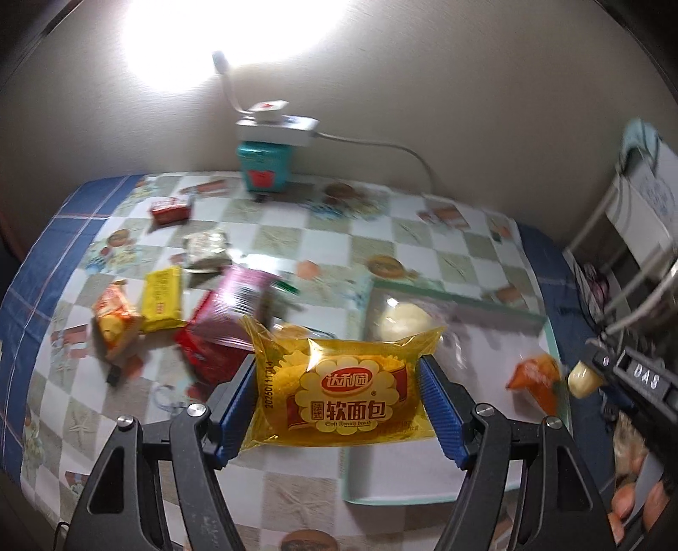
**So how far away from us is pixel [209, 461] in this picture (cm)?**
Looks like 5.4 cm.

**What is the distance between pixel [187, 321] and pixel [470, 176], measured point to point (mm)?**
~517 mm

